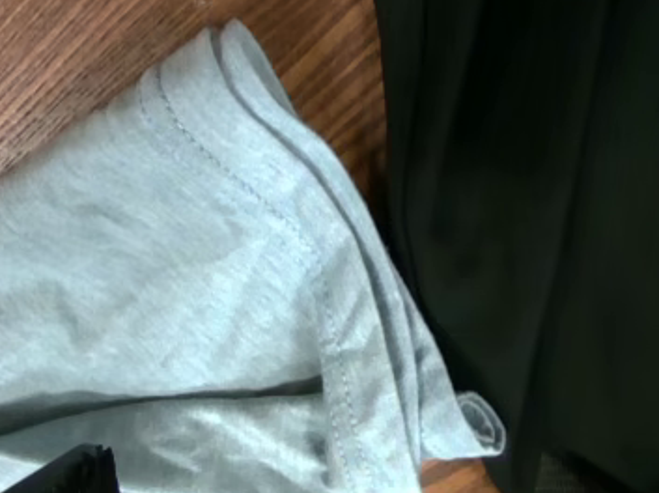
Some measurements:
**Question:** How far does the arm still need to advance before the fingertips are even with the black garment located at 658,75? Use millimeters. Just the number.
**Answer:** 86

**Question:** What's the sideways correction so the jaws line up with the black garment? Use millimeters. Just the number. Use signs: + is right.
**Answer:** 83

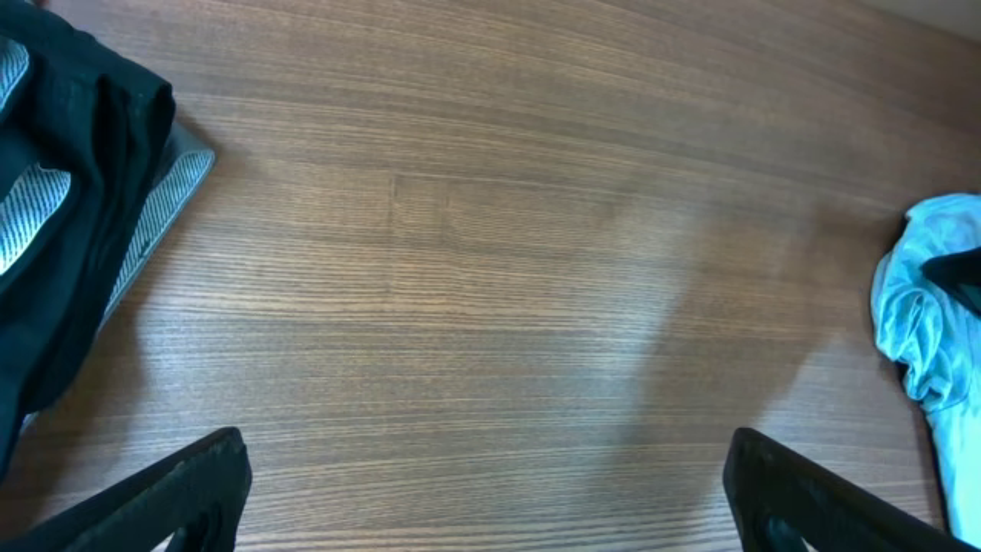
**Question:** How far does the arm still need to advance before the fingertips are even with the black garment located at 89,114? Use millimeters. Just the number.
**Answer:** 147

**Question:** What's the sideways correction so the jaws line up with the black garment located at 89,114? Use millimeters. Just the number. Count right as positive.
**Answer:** -170

